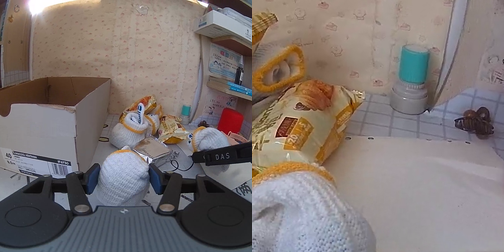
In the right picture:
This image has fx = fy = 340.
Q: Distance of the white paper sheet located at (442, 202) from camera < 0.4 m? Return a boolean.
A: true
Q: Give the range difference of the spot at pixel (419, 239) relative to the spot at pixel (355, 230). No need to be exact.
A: 0.09 m
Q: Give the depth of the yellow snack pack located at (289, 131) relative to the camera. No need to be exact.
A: 0.20 m
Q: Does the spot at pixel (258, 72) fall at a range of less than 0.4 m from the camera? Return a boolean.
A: true
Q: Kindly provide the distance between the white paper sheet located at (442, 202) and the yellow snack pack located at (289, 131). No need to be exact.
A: 0.11 m
